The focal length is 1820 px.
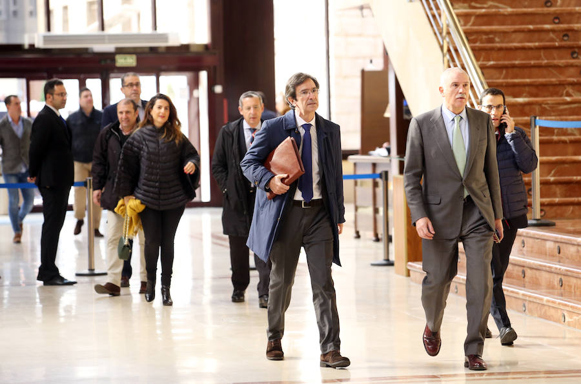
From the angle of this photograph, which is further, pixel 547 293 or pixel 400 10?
pixel 400 10

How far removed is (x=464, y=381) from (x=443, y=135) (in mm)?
1316

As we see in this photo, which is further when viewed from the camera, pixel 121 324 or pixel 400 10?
pixel 400 10

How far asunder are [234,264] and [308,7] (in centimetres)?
2188

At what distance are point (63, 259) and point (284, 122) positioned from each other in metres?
10.3

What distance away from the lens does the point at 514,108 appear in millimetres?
17743

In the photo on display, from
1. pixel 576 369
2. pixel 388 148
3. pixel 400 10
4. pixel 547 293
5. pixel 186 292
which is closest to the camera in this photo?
pixel 576 369

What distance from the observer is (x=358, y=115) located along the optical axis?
115ft

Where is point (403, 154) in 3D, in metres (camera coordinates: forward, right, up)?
(18.50, 1.14, 0.38)

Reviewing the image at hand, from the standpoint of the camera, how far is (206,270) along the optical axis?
59.3ft

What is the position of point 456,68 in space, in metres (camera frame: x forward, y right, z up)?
(9.38, 0.85, 0.64)

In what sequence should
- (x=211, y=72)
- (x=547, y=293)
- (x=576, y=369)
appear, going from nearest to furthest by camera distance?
1. (x=576, y=369)
2. (x=547, y=293)
3. (x=211, y=72)

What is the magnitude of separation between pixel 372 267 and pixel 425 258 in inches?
321

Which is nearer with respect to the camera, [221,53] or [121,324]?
[121,324]

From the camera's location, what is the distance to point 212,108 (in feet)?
107

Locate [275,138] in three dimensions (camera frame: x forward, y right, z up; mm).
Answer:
(9906, -82, 291)

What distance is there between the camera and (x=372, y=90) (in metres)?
23.6

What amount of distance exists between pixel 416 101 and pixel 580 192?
178 centimetres

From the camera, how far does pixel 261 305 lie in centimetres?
1367

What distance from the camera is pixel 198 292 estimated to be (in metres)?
15.4

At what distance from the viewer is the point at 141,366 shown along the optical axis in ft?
32.9

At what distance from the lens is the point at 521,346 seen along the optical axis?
35.0 feet

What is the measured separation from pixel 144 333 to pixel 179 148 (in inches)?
93.4
